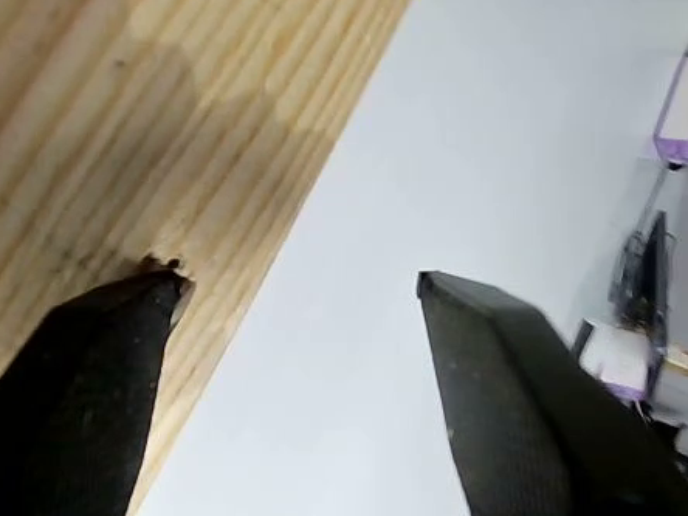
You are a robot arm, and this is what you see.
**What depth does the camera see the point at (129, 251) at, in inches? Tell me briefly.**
About 3.9 inches.

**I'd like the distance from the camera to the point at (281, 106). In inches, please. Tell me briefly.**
About 4.8 inches.

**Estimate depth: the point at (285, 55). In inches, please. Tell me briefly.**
Roughly 4.7 inches.

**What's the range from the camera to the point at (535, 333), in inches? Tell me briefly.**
Close to 2.7 inches.

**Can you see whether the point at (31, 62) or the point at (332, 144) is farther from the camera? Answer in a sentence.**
The farther one is the point at (332, 144).

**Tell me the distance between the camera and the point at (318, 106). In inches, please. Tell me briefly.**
Roughly 5.2 inches from the viewpoint.

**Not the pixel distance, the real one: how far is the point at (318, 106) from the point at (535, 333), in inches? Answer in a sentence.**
I'd say 3.5 inches.

